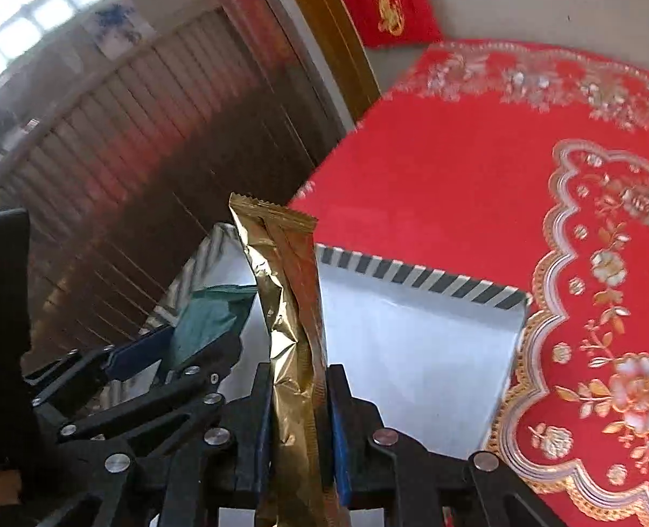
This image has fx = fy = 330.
The depth of the long gold foil snack wrapper seen at (297, 354) is 104 millimetres.
Measured from the camera, the farther of point (282, 11) and point (68, 211) is point (282, 11).
Point (138, 436) has a depth from the camera of 89 millimetres.
The depth of point (335, 266) is 202 millimetres.
Seen from the camera, point (365, 327) lies at a depth of 193 millimetres.
Looking through the camera, point (273, 44) is about 473 millimetres away.
